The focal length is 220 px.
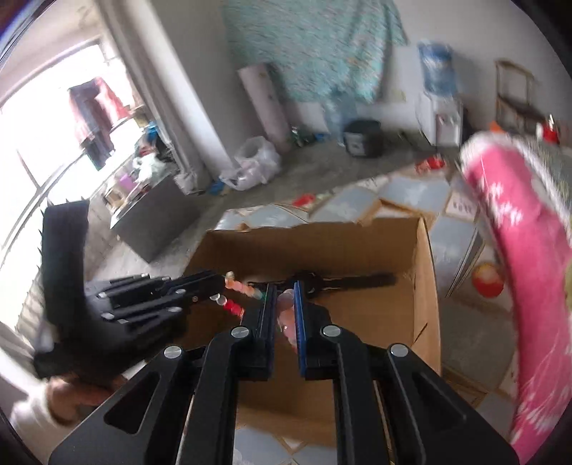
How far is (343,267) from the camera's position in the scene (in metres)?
0.35

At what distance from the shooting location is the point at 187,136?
166.8cm

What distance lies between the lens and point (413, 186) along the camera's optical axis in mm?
438

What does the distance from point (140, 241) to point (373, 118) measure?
2.24 m

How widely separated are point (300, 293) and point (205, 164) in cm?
205.3

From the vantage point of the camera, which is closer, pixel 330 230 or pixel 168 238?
pixel 330 230

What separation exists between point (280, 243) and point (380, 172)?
131.3 cm

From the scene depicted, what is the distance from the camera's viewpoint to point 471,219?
30.7 cm

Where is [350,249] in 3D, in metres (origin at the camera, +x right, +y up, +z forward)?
(0.099, -0.019, 0.318)

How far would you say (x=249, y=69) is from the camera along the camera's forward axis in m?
1.45

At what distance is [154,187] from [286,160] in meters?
1.12

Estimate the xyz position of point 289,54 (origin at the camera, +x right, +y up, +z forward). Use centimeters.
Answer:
(4.5, 158.2, 143.0)

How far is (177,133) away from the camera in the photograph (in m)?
1.58

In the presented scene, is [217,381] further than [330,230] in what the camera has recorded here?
No

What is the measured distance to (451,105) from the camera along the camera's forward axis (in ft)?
3.44

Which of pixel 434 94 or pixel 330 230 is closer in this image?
pixel 330 230

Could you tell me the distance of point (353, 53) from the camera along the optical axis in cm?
126.4

